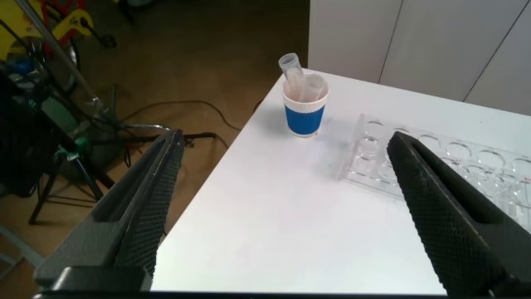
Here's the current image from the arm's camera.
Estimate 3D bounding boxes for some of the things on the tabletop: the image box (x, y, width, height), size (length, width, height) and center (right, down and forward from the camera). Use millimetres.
- blue and white paper cup: [282, 81, 47, 57]; [69, 35, 81]; [68, -54, 464] mm

